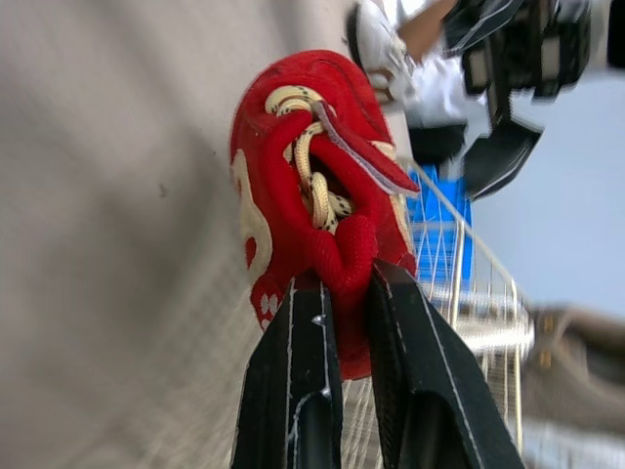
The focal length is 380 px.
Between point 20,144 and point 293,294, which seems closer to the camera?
point 293,294

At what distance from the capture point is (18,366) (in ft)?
0.485

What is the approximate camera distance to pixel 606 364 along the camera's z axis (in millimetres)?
259

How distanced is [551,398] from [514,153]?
0.556 ft

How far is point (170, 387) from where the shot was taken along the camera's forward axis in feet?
0.716

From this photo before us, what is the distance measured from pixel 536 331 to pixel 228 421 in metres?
0.232

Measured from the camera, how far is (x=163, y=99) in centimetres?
20.8

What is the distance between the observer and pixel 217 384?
0.251 meters

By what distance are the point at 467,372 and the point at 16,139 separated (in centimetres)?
17.3

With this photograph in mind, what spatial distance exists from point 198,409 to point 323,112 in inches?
7.91

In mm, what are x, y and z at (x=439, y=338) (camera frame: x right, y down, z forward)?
(22, 18, 65)

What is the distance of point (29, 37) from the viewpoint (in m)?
0.148

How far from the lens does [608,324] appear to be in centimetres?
27.0

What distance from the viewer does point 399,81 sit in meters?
0.488

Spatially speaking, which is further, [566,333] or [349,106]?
[566,333]

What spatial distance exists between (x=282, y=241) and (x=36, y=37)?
0.137m

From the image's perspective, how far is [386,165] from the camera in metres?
0.118

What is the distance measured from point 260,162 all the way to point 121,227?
4.33 inches

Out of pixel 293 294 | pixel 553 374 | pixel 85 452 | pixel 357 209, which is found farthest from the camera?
pixel 553 374

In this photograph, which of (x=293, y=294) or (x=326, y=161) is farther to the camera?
(x=326, y=161)

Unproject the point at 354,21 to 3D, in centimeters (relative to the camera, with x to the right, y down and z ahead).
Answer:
(5.3, -26.7, 46.9)

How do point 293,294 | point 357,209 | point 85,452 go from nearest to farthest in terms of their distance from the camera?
1. point 293,294
2. point 357,209
3. point 85,452

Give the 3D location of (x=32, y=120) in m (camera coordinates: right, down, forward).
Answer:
(-0.111, -0.046, 0.150)
